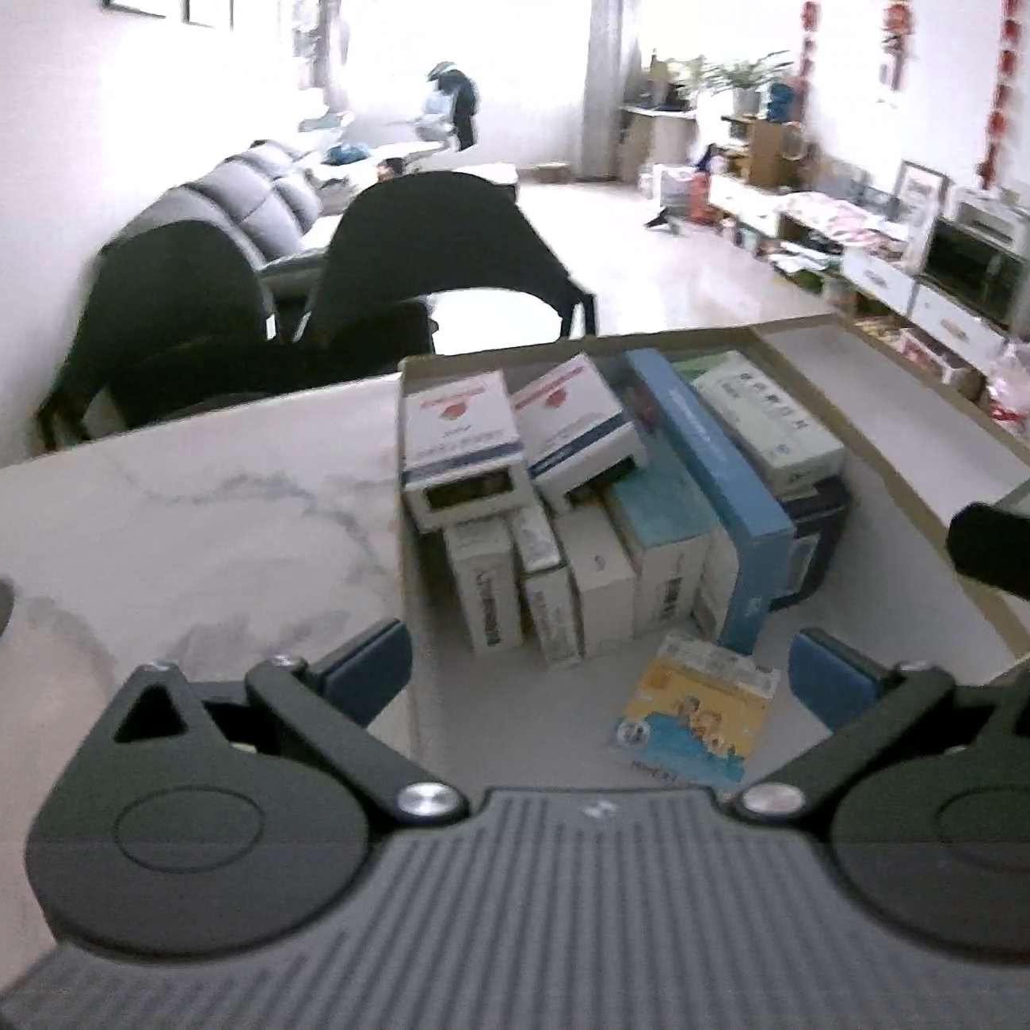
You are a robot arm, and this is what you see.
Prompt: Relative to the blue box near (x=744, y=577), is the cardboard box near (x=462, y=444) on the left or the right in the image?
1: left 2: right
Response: 1

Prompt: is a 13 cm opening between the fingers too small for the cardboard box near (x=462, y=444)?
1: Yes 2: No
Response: 2

